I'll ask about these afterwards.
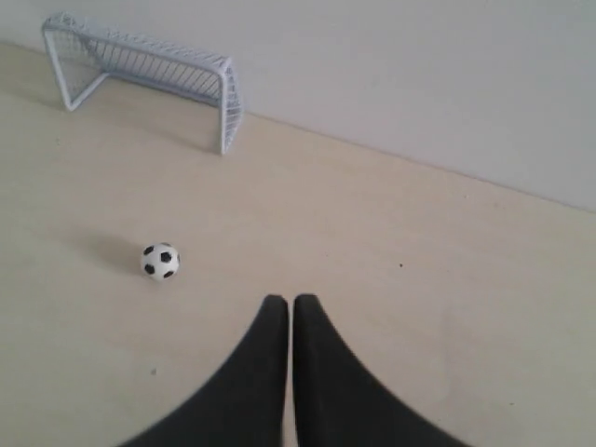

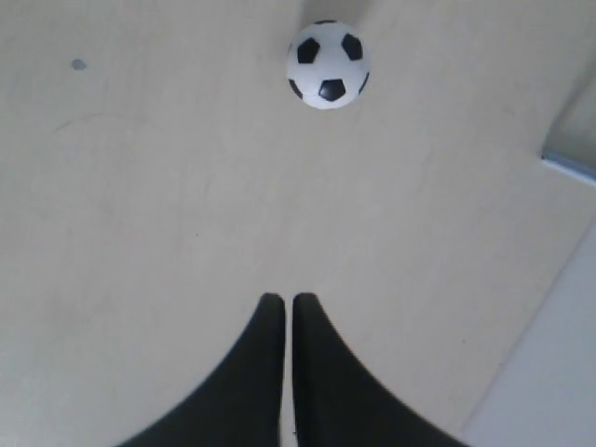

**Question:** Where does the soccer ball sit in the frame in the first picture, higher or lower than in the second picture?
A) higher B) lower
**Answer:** B

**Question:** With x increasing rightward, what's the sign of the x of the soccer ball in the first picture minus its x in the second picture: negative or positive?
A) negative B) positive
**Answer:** A

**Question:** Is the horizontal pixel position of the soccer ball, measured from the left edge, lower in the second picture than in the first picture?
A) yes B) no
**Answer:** B

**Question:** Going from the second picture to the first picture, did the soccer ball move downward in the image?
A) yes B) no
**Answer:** A

